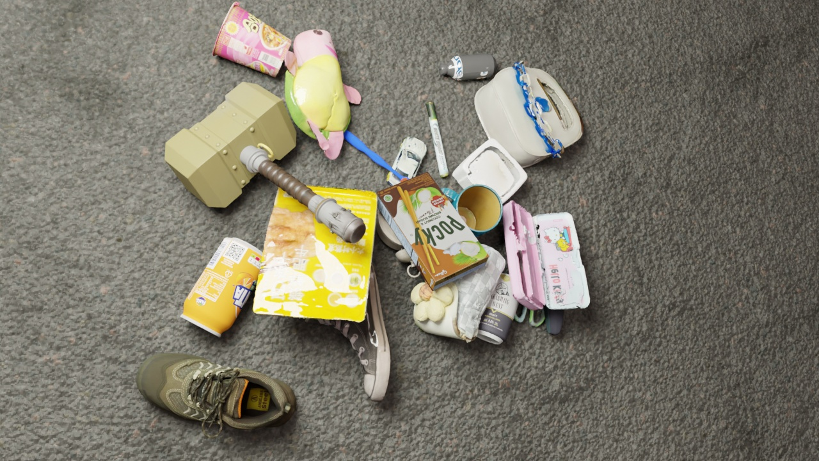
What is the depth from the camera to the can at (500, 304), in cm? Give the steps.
Opposite edges: (508, 275), (481, 340)
Real size across the line of sight ≈ 12.3 cm
Size in pixels = √((508 - 481)² + (340 - 275)²) = 70 px
Focal length ≈ 590 px
Distance = focal length × real size / size in pixels = 590 × 12.3 / 70 = 103.7 cm
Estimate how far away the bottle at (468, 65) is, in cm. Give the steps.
Opposite edges: (440, 69), (496, 65)
Real size across the line of sight ≈ 10.6 cm
Size in pixels = √((496 - 440)² + (69 - 65)²) = 56 px
Distance = focal length × real size / size in pixels = 590 × 10.6 / 56 = 111.7 cm
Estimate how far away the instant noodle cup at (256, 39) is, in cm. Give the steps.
Opposite edges: (220, 26), (287, 53)
Real size across the line of sight ≈ 12.2 cm
Size in pixels = √((287 - 220)² + (53 - 26)²) = 72 px
Distance = focal length × real size / size in pixels = 590 × 12.2 / 72 = 100.0 cm
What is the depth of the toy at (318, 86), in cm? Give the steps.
Opposite edges: (289, 51), (339, 154)
Real size across the line of sight ≈ 19.5 cm
Size in pixels = √((339 - 289)² + (154 - 51)²) = 114 px
Distance = focal length × real size / size in pixels = 590 × 19.5 / 114 = 100.9 cm
